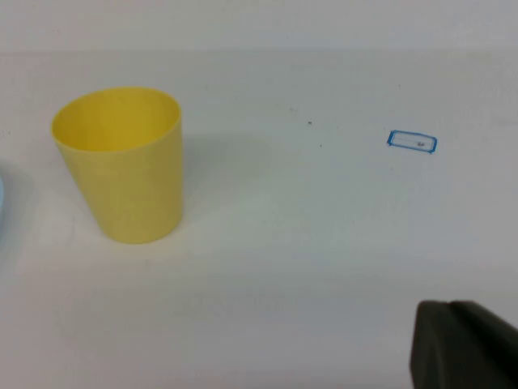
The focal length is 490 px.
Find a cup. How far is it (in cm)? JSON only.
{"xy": [121, 164], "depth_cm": 27.0}
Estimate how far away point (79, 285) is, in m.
0.294
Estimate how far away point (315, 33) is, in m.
0.523
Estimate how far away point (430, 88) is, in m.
0.445
